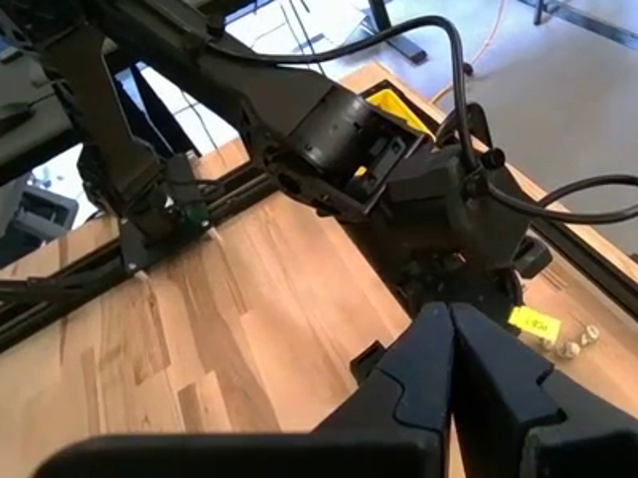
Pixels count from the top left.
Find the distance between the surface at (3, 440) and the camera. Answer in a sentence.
The distance between the camera and the surface at (3, 440) comes out to 0.634 m.
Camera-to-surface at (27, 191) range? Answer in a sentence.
Judging by eye, the surface at (27, 191) is 1.539 m from the camera.
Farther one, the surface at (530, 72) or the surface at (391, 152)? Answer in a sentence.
Of the pair the surface at (530, 72) and the surface at (391, 152), the one farther out is the surface at (530, 72).
